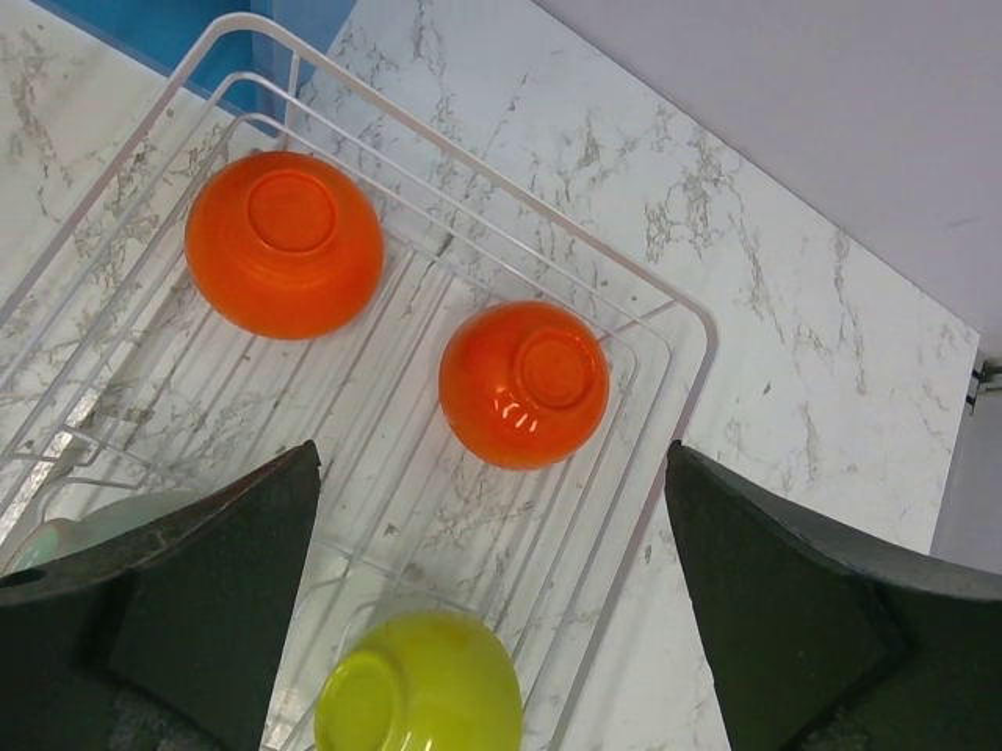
1. Can you tell whether the orange bowl at column 284, row 238 is broader than 60 millimetres? Reply YES or NO.
YES
2. If I'm looking through this camera, how far away is the orange bowl at column 284, row 238? Tell me briefly.
About 314 millimetres.
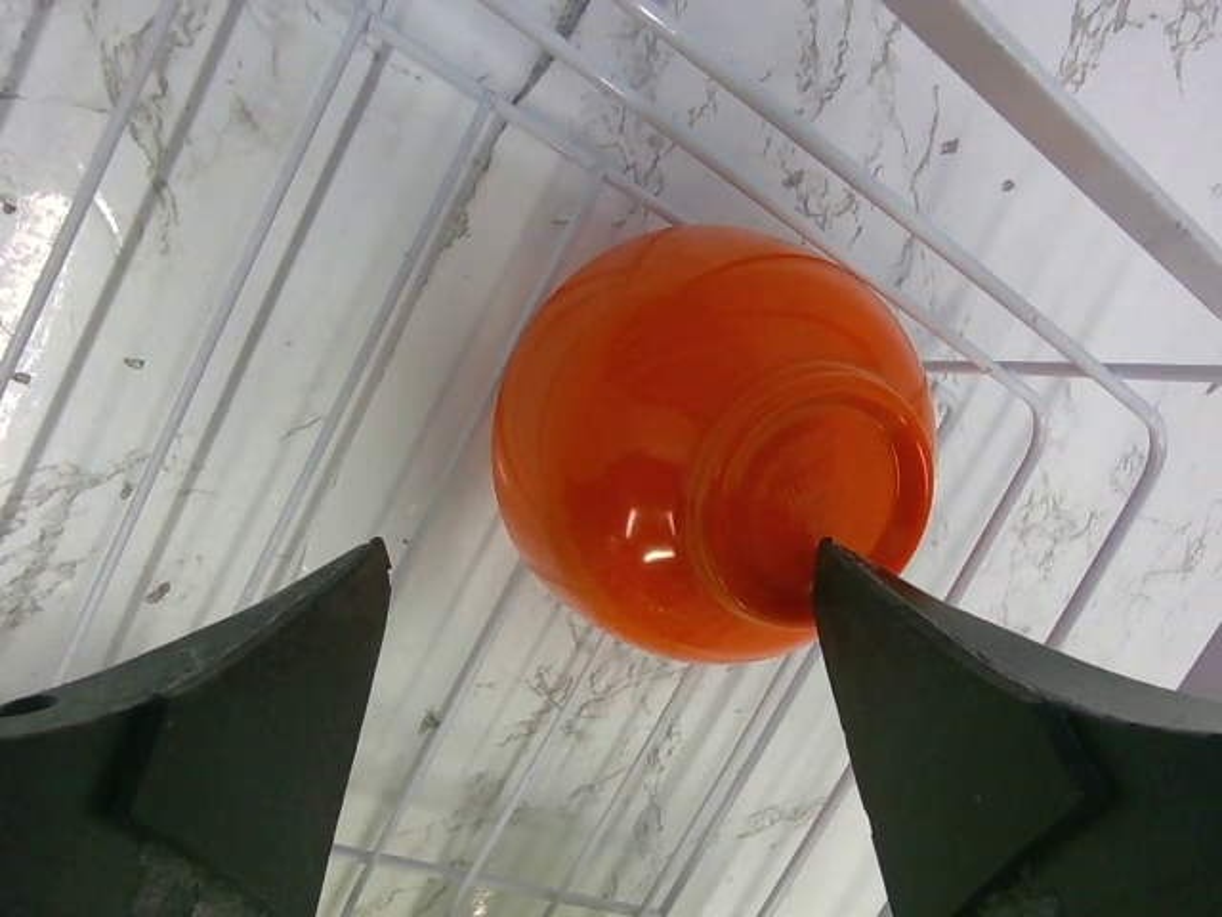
3. If I'm looking through this camera, how far away is the orange bowl? Tell me briefly.
About 140 millimetres.
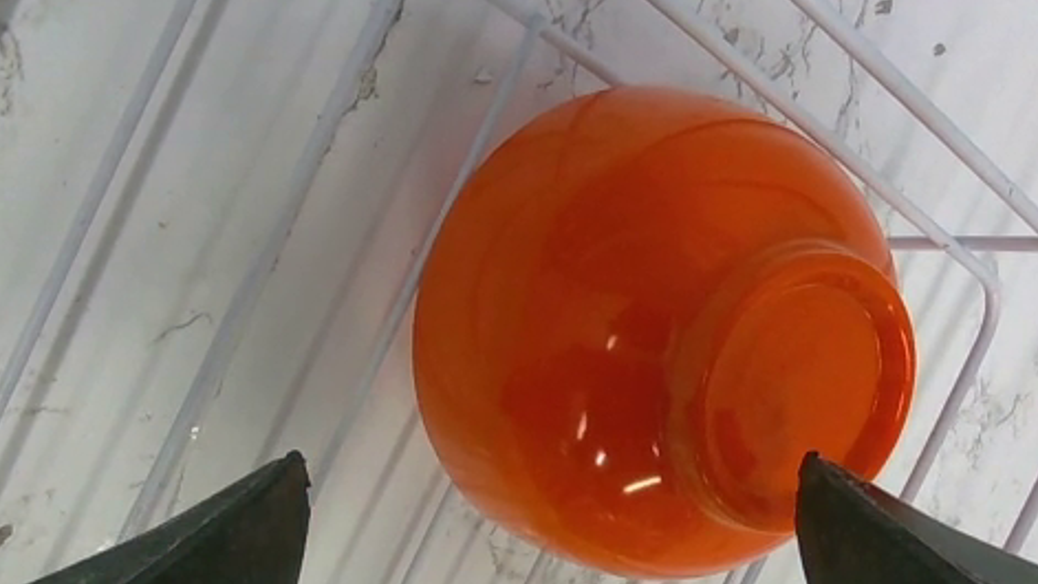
4. If I'm looking through this camera, how far away is the orange bowl? Tell me briefly.
About 143 millimetres.
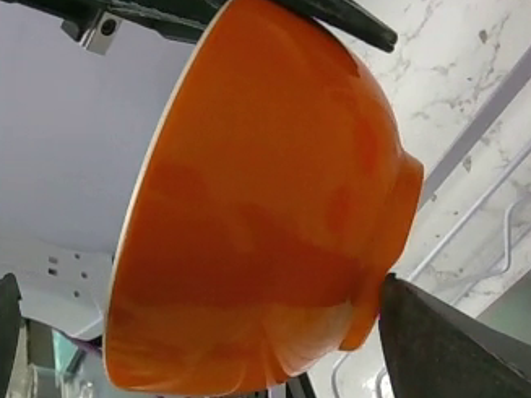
5. If I'm looking through this camera, how far away is the orange bowl? Tell me briefly.
About 135 millimetres.
